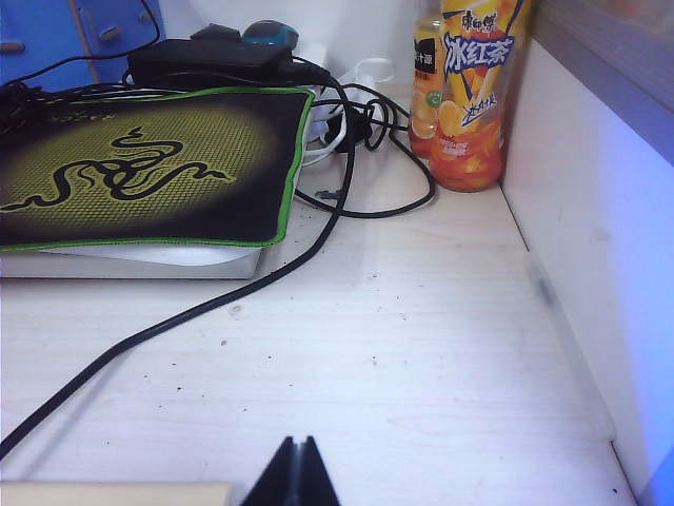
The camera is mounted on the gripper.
camera-to-pixel (3, 244) distance:
28.4 cm.
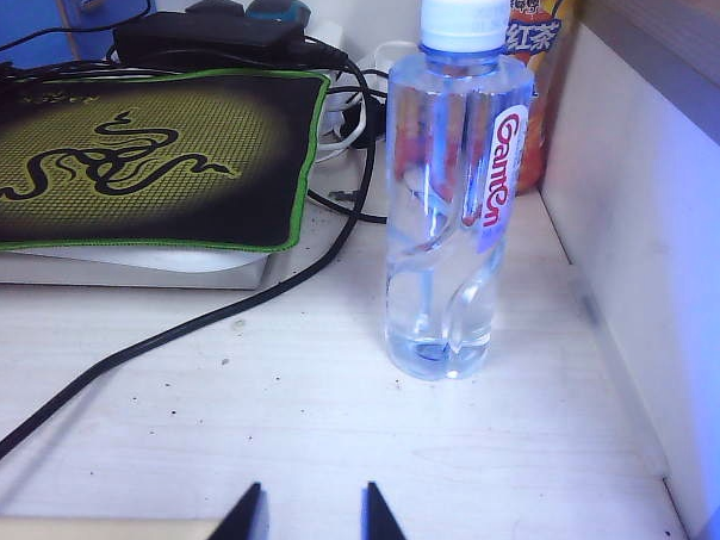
camera-to-pixel (646, 202) distance:
26.9 cm.
